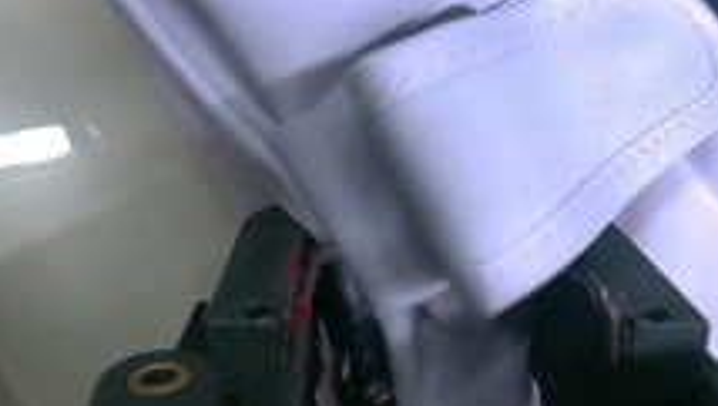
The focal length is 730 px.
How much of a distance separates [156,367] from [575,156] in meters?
0.050

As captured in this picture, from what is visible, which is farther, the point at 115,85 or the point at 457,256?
the point at 115,85

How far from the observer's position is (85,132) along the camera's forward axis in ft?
0.529

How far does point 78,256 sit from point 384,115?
0.103 metres

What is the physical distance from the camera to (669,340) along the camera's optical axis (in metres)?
0.069

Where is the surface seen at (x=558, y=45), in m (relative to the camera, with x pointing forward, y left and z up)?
(0.084, -0.023, 0.018)

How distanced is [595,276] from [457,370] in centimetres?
2.0

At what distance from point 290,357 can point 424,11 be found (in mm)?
42

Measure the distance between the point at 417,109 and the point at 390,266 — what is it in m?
0.018

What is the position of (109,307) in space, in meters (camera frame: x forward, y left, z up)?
(0.154, 0.053, -0.022)

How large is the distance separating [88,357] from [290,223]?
3.22 inches

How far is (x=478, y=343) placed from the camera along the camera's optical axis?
0.086 m

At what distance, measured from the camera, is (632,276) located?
7.8 cm

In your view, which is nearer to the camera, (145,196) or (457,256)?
(457,256)

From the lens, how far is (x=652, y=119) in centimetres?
8.7

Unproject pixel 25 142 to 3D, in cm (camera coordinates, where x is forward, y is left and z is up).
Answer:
(15.7, 7.2, 1.3)

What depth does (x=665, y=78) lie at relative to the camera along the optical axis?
3.49 inches

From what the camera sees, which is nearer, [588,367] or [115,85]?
[588,367]

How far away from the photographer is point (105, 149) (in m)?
0.162

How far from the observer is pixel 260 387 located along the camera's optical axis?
2.81 inches

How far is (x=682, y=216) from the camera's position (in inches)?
4.29
